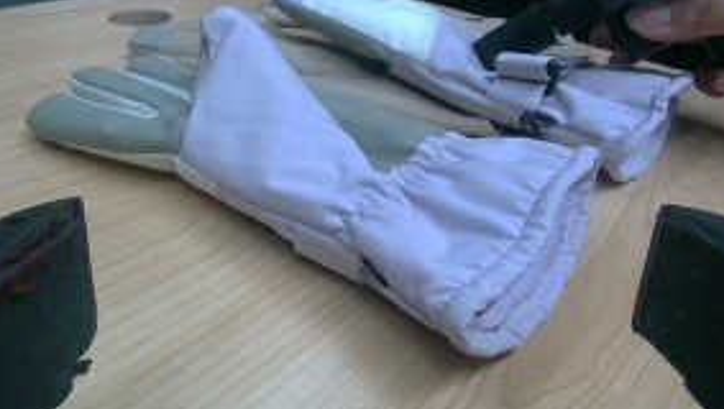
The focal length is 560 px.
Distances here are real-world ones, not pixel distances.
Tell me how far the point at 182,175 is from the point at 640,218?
198mm

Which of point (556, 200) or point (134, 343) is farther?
point (556, 200)

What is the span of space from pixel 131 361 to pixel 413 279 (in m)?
0.085

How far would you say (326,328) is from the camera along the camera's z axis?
0.176 m

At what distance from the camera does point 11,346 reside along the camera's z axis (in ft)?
0.212

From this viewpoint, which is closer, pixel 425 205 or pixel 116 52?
pixel 425 205

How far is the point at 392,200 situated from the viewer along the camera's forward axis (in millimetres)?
187

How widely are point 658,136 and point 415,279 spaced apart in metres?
0.194

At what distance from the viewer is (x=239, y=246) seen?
0.671 feet

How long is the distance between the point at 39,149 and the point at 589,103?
0.855ft

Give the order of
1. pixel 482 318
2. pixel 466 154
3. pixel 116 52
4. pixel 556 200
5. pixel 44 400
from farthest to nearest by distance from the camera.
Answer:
1. pixel 116 52
2. pixel 466 154
3. pixel 556 200
4. pixel 482 318
5. pixel 44 400

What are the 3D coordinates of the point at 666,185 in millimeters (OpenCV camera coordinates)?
(147, -9, 282)

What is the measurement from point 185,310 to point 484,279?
0.093 metres

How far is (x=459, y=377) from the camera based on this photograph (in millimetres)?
167

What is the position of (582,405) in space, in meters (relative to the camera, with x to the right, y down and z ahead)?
(0.062, 0.057, 0.164)

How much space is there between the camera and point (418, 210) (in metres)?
0.186

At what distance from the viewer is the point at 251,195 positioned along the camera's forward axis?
198 mm

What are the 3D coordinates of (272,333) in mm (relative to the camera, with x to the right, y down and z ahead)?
(-28, 40, 171)

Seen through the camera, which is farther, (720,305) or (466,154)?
(466,154)

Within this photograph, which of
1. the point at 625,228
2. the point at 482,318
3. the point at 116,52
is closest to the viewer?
the point at 482,318

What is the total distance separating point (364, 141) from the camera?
0.779 ft

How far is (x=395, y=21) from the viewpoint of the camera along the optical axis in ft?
1.035

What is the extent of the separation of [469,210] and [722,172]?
0.190 metres
